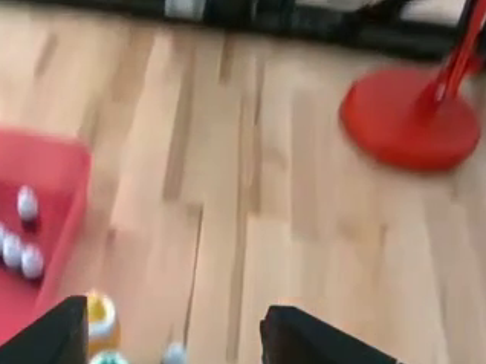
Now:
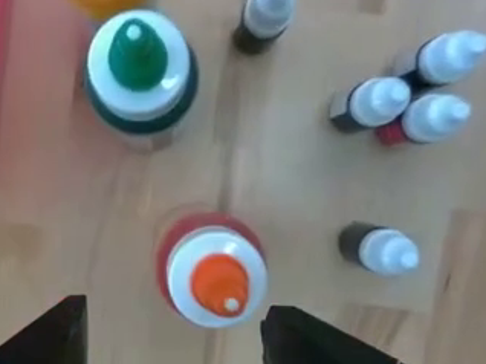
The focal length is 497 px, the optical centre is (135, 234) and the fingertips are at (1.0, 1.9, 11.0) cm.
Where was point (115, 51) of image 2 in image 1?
out of view
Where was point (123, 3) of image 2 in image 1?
[102, 347]
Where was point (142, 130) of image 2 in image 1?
out of view
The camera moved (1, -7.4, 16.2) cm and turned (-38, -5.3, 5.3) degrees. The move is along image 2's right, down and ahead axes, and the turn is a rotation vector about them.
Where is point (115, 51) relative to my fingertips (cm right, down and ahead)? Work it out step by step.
Match in image 1: out of view, so can't triangulate
Depth ≈ 12.4 cm
Right of the camera = (x − centre x) × depth / focal length = (115 − 135) × 12.4 / 497 = -0.5 cm
Down from the camera = (y − centre y) × depth / focal length = (51 − 234) × 12.4 / 497 = -4.6 cm
Offset = (right, down, depth) − fingertips = (-0.5, -4.6, 12.4) − (1.0, 1.9, 11.0) = (-1.5, -6.5, 1.4) cm
Between the fingers? no
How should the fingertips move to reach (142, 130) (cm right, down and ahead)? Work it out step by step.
Match in image 1: out of view, so can't triangulate
Depth ≈ 14.3 cm
Right of the camera = (x − centre x) × depth / focal length = (142 − 135) × 14.3 / 497 = 0.2 cm
Down from the camera = (y − centre y) × depth / focal length = (130 − 234) × 14.3 / 497 = -3.0 cm
Offset = (right, down, depth) − fingertips = (0.2, -3.0, 14.3) − (1.0, 1.9, 11.0) = (-0.8, -4.9, 3.3) cm
Between the fingers? no
